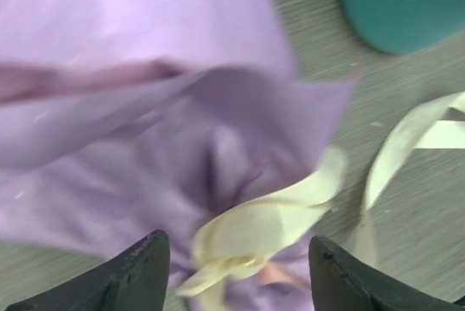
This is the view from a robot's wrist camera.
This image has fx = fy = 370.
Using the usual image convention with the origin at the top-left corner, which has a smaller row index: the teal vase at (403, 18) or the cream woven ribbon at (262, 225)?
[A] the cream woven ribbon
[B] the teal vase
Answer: B
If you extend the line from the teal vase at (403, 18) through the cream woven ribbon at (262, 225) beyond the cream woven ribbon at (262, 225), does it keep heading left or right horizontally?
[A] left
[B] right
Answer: A
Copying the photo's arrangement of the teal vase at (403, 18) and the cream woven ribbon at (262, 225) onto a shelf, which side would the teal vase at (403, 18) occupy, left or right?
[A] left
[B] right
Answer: B
